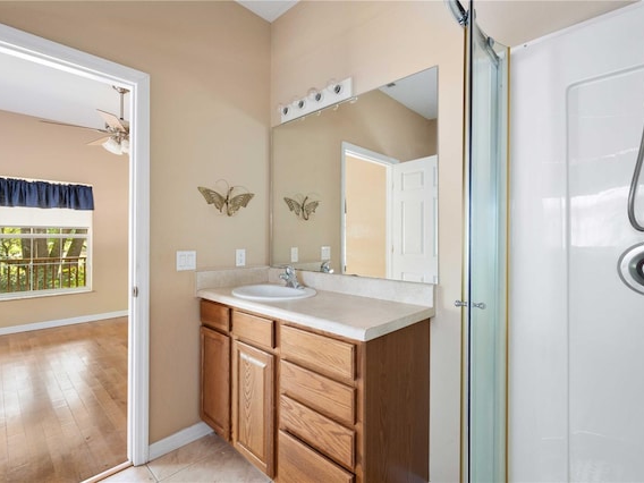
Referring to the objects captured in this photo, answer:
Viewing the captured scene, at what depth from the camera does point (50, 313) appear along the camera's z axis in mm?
4539

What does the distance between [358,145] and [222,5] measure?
131 centimetres

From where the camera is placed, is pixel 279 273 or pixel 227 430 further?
pixel 279 273

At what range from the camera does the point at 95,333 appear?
4.25 meters

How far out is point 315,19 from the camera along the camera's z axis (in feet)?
6.80

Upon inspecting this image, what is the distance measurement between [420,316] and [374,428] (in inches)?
18.9

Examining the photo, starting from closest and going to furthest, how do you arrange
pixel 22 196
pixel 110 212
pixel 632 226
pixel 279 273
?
pixel 632 226 < pixel 279 273 < pixel 22 196 < pixel 110 212

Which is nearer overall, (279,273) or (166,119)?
(166,119)

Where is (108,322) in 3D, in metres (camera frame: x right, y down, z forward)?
(-3.15, 1.19, 4.86)

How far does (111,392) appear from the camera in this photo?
101 inches

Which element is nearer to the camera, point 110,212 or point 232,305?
point 232,305

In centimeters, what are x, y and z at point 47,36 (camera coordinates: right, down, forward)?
(-124, -92, 148)

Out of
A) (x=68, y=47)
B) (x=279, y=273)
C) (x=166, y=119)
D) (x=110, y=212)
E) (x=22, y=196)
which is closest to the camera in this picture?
(x=68, y=47)

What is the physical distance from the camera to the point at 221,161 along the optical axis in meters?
2.13

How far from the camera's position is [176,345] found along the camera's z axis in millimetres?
1925

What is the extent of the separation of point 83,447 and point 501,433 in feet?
7.19

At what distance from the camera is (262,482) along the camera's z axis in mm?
1644

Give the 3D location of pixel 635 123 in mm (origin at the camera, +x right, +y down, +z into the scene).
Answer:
(1052, -398, 1147)

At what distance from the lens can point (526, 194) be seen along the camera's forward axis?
4.45 ft

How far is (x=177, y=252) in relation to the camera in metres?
1.92

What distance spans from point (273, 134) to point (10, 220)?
422 cm

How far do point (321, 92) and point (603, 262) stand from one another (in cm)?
161

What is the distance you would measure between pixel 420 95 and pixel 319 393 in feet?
4.59
